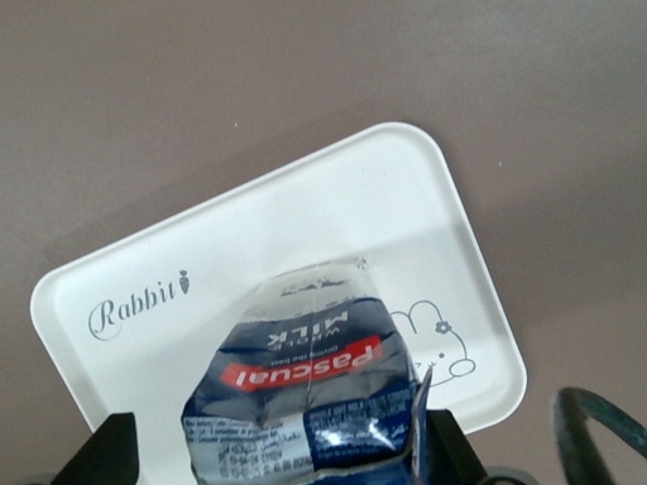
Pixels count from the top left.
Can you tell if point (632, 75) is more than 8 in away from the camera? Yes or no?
Yes.
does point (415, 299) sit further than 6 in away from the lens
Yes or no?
Yes.
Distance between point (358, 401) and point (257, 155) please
About 8.4 in.
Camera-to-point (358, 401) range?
About 5.5 in.
